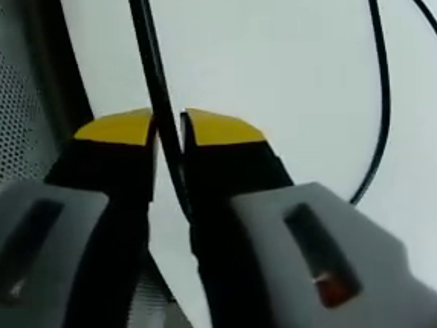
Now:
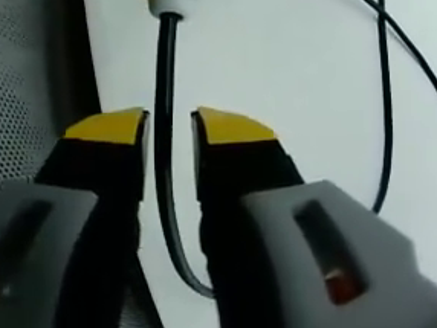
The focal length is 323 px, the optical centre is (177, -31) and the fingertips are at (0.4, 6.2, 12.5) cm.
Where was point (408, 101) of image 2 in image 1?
[399, 29]
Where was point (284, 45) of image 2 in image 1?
out of view
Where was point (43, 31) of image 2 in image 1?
out of view
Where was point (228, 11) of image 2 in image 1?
out of view
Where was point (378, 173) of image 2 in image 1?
[376, 123]
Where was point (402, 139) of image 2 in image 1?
[398, 76]
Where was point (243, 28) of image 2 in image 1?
out of view
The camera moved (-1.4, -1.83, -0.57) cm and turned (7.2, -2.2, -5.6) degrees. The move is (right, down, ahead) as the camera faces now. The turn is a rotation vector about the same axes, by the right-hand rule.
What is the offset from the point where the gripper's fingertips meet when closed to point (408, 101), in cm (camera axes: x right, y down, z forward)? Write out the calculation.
In image 1: (399, 29)
Lens distortion: too large to triangulate
Depth ≈ 24.5 cm
Right of the camera ≈ 23.3 cm
Down from the camera ≈ 13.3 cm
From the fingertips = (right, down, depth) - fingertips = (23.3, 13.3, 24.5) - (0.4, 6.2, 12.5) = (22.9, 7.1, 12.0) cm
Between the fingers? no
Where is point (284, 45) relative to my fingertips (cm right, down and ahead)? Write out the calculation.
In image 1: out of view, so can't triangulate
Depth ≈ 24.8 cm
Right of the camera ≈ 8.7 cm
Down from the camera ≈ 6.1 cm
From the fingertips = (right, down, depth) - fingertips = (8.7, 6.1, 24.8) - (0.4, 6.2, 12.5) = (8.3, -0.1, 12.3) cm
Between the fingers? no
